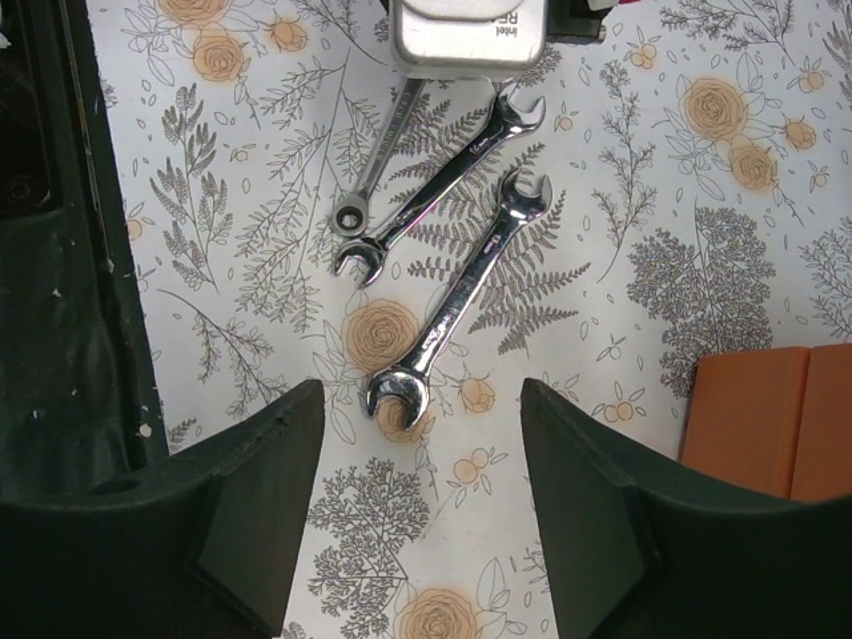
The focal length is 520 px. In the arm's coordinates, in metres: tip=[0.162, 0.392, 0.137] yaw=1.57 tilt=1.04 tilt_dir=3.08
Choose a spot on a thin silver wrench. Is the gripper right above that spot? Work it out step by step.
Thin silver wrench: at (350, 218)
Where the gripper would land: (400, 401)
Error right in the picture ≈ -0.027 m
Error up in the picture ≈ 0.094 m
Picture right, in the arm's axes = (cos(yaw), sin(yaw)) = (cos(1.57), sin(1.57)) = (0.001, 1.000)
Picture up, in the arm's axes = (-sin(yaw), cos(yaw)) = (-1.000, 0.001)
Move = error right * picture right + error up * picture up = -0.027 * (0.001, 1.000) + 0.094 * (-1.000, 0.001) = (-0.094, -0.027) m
New position = tip + move = (0.162, 0.392) + (-0.094, -0.027) = (0.068, 0.365) m
Length of the move = sqrt((-0.094)^2 + (-0.027)^2) = 0.098 m
Lined up (within 0.02 m)? 0.098 >= 0.02, so no
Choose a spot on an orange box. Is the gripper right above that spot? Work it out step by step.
Orange box: at (740, 439)
Where the gripper would land: (400, 401)
Error right in the picture ≈ 0.151 m
Error up in the picture ≈ -0.018 m
Picture right, in the arm's axes = (cos(yaw), sin(yaw)) = (cos(1.57), sin(1.57)) = (0.001, 1.000)
Picture up, in the arm's axes = (-sin(yaw), cos(yaw)) = (-1.000, 0.001)
Move = error right * picture right + error up * picture up = 0.151 * (0.001, 1.000) + (-0.018) * (-1.000, 0.001) = (0.018, 0.151) m
New position = tip + move = (0.162, 0.392) + (0.018, 0.151) = (0.180, 0.543) m
Length of the move = sqrt(0.018^2 + 0.151^2) = 0.152 m
Lined up (within 0.02 m)? 0.152 >= 0.02, so no
